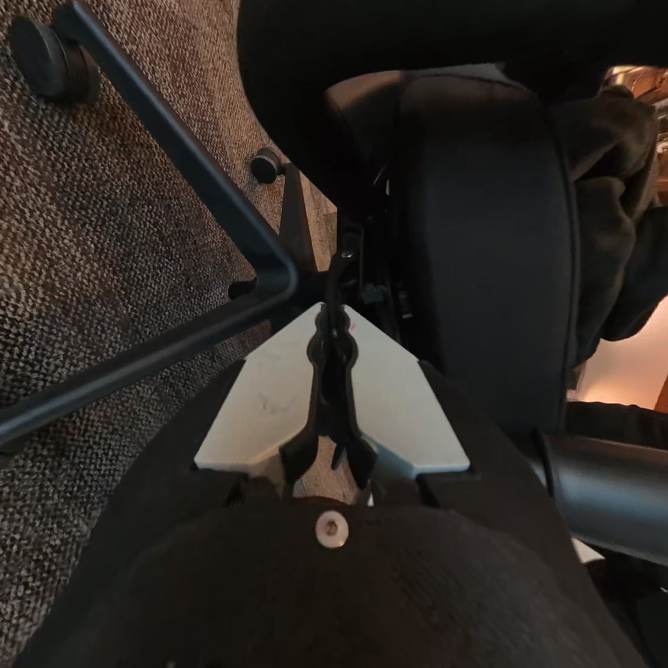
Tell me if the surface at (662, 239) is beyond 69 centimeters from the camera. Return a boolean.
False

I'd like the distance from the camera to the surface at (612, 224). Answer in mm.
248 millimeters.

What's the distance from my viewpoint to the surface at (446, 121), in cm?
9.8 centimeters.

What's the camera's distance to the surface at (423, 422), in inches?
2.9 inches.

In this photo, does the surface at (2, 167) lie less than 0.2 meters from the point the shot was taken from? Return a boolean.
False

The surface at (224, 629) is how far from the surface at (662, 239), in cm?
44.6 centimeters.

